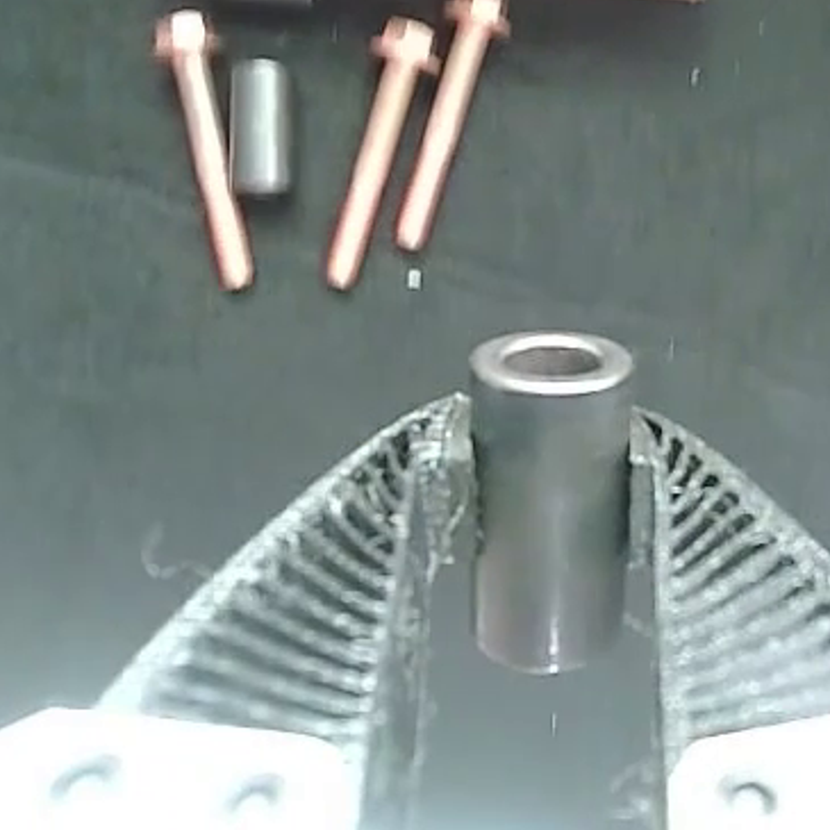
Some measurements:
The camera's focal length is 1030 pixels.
Q: Not the length, the width: how wide is the dark upright sleeve? Spell it out.
A: Two centimetres.
Q: The dark upright sleeve: how long? Spell it out.
A: Four centimetres.
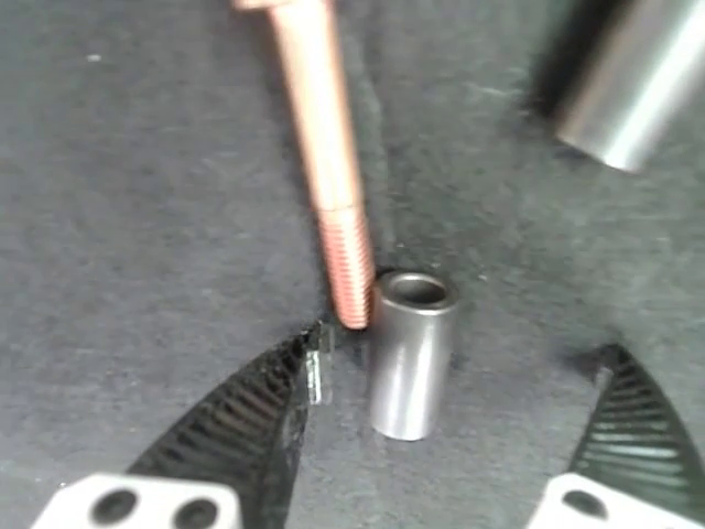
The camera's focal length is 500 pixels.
Q: Not the length, the width: how wide is the sleeve? Spell it out.
A: Two centimetres.
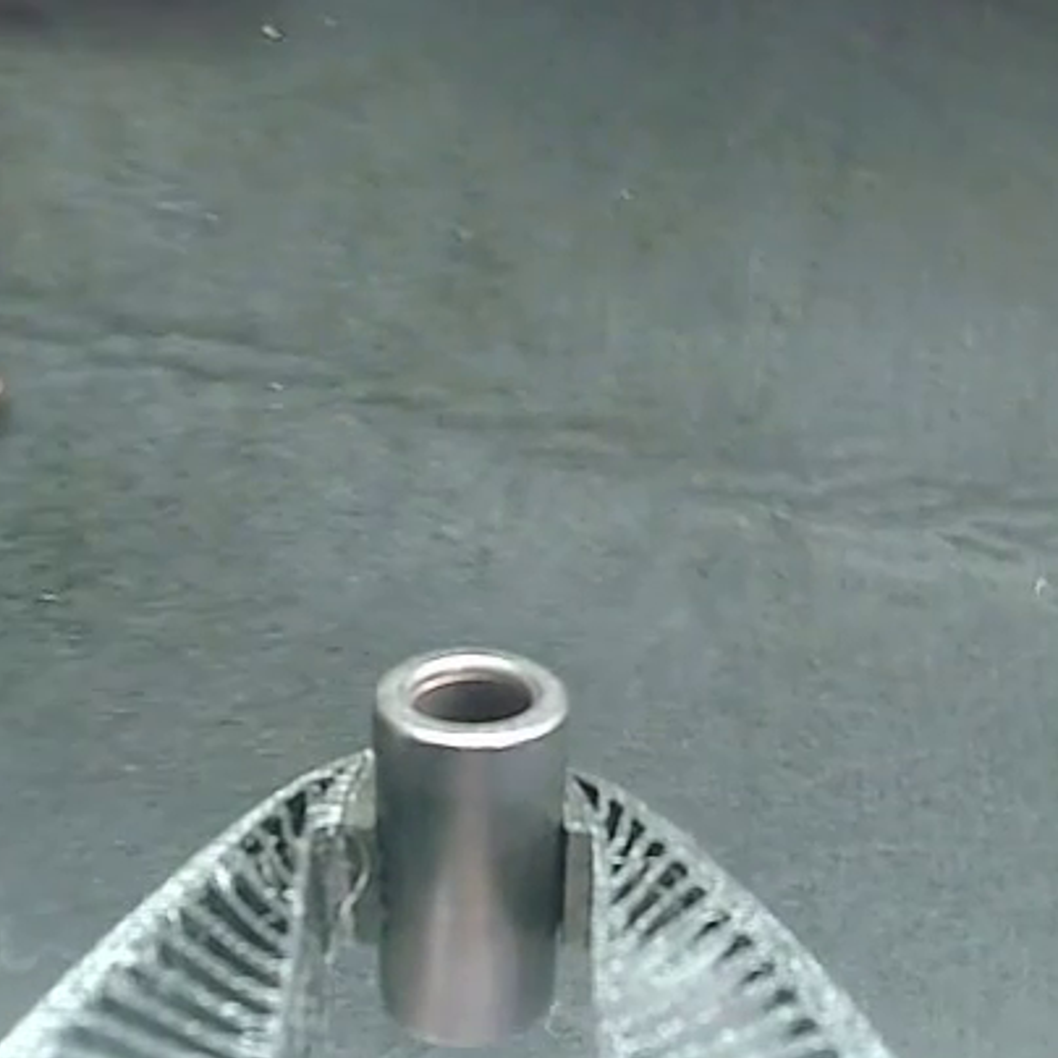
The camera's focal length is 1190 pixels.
Q: Not the length, the width: how wide is the steel sleeve? Spell it out.
A: Two centimetres.
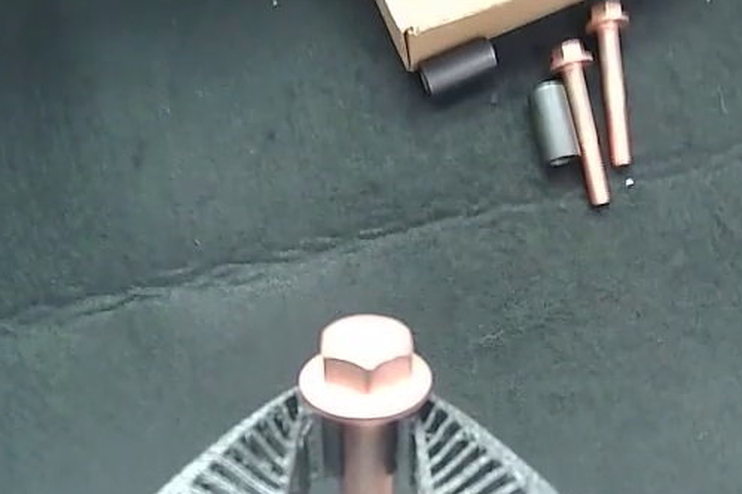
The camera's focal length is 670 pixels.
Q: Not the length, the width: how wide is the loose sleeves? Spell it out.
A: Two centimetres.
